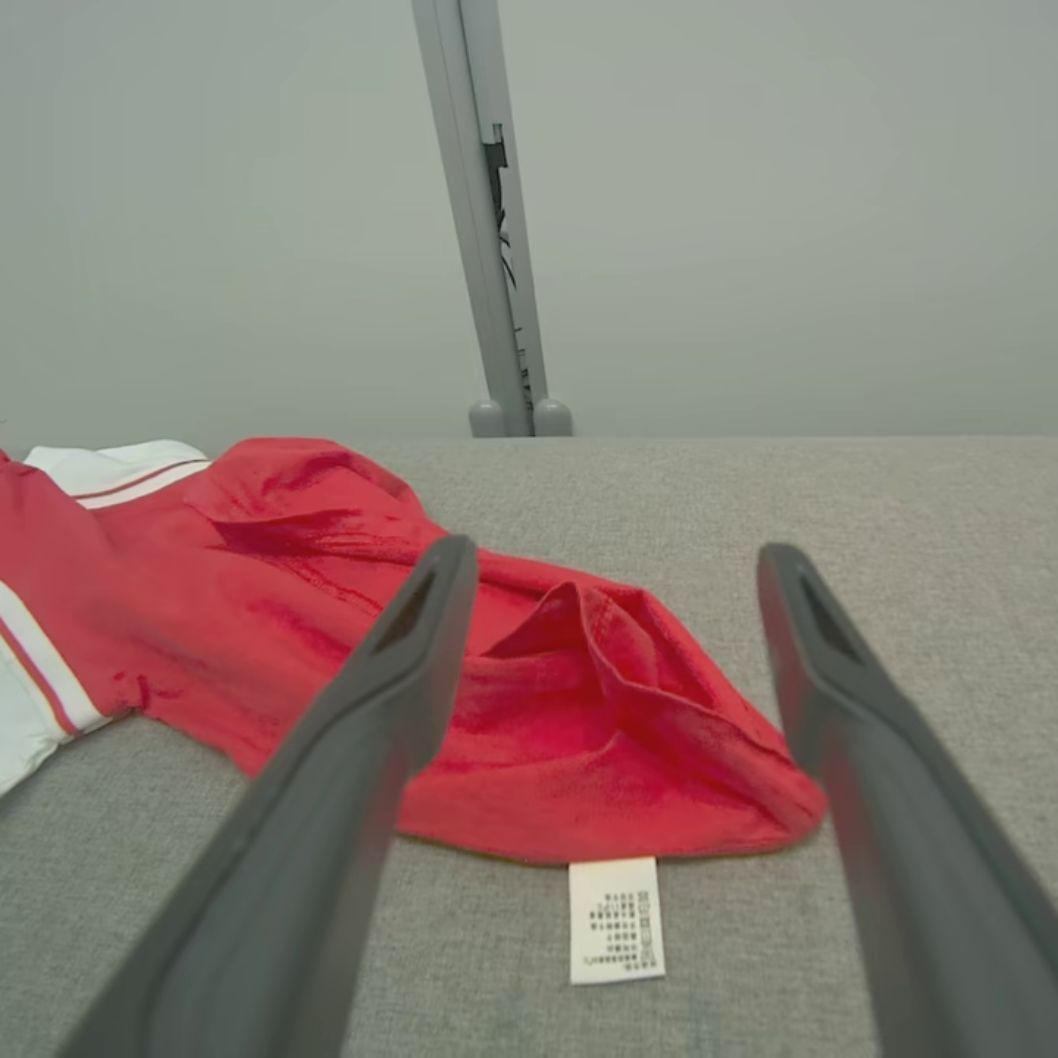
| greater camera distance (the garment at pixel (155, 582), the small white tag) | garment |
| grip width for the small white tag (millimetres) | 25 |
